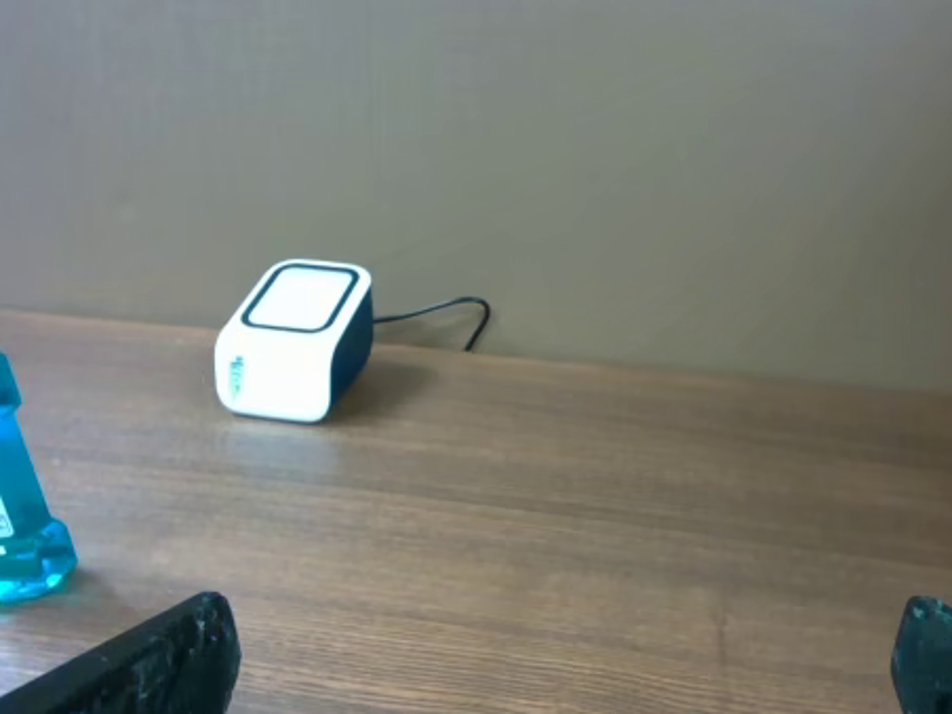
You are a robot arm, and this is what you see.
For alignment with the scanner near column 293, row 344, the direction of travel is left.
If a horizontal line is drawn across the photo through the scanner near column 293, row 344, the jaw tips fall below it.
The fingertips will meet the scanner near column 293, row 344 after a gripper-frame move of 19.9 cm left, 11.1 cm down and 38.3 cm forward.
